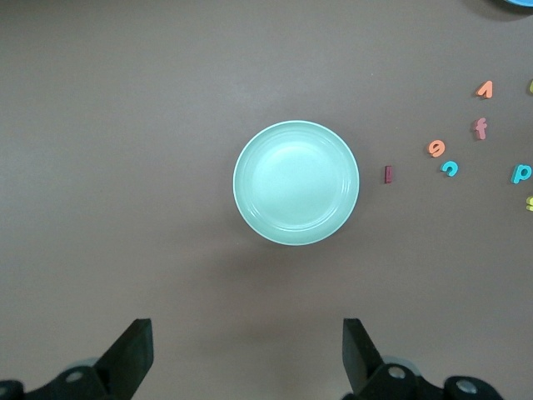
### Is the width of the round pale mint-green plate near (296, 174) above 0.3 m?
No.

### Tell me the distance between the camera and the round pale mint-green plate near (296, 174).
Roughly 0.522 m.

